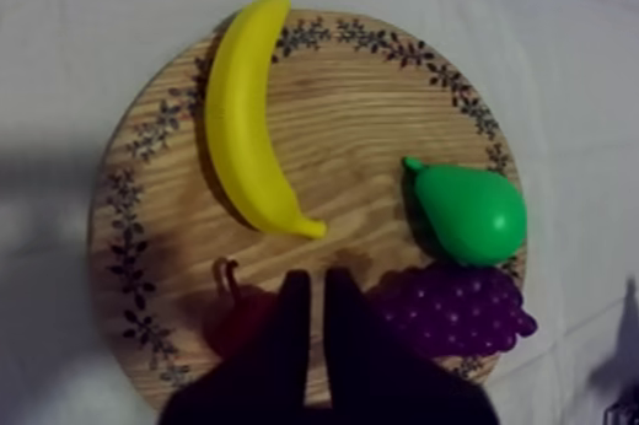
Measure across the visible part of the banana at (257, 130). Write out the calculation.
Actual size ≈ 13.6 cm
Opposite edges: (238, 12), (274, 231)
Apparent size = √((274 − 238)² + (231 − 12)²) = 222 px
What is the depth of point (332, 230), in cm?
32.2
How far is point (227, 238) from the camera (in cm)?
29.4
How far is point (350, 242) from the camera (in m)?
0.326
